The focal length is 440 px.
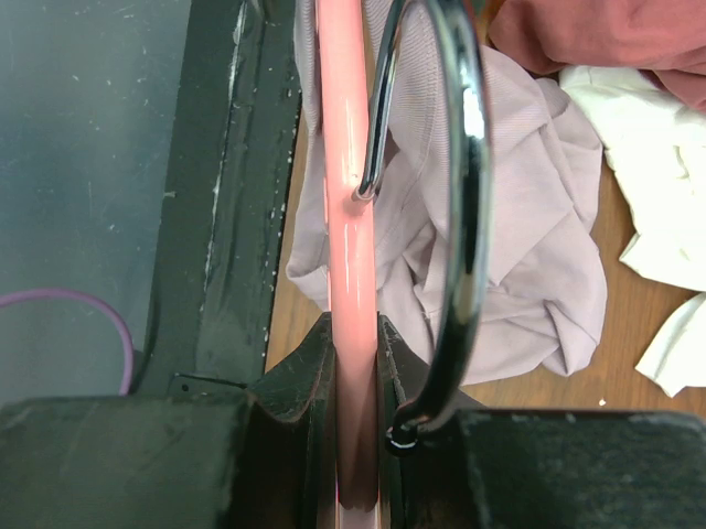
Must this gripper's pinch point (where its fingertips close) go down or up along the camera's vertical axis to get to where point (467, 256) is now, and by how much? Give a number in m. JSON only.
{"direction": "up", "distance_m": 0.020}

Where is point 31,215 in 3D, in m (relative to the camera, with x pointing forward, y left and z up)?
(0.399, 0.307, 0.052)

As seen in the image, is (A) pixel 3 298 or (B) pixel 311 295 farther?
(A) pixel 3 298

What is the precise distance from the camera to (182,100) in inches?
15.03

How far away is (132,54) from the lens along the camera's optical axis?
386 millimetres

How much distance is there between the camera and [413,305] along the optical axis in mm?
351

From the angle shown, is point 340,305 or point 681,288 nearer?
point 340,305

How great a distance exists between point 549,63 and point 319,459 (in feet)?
1.154

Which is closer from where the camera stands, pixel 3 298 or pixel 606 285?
pixel 606 285

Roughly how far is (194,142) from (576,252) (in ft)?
1.075

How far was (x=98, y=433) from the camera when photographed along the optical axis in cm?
3.2

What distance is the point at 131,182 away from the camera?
388mm

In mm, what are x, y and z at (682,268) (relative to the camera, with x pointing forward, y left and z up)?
(323, -242, 2)

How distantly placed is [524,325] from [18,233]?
1.504 feet

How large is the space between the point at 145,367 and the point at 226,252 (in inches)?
5.10

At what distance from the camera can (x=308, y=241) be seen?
326 millimetres

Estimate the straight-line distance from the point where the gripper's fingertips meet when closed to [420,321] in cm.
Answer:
20.6

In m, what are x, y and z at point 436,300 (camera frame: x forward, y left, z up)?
(0.338, -0.058, -0.023)

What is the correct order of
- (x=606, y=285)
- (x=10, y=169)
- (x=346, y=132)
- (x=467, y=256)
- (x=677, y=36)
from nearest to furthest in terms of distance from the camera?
(x=467, y=256) → (x=346, y=132) → (x=677, y=36) → (x=606, y=285) → (x=10, y=169)

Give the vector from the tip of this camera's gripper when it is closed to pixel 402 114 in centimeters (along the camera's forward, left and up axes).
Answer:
(5.5, -2.0, 9.2)

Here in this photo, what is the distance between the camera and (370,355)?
0.109m

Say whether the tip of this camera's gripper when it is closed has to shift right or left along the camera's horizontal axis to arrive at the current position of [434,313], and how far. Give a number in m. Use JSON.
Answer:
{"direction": "right", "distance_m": 0.058}

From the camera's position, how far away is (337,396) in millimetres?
107

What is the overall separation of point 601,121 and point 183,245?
1.176 feet

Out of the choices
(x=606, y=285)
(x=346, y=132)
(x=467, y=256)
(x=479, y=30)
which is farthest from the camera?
(x=479, y=30)

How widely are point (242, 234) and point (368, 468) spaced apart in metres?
0.305

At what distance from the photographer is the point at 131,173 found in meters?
0.388
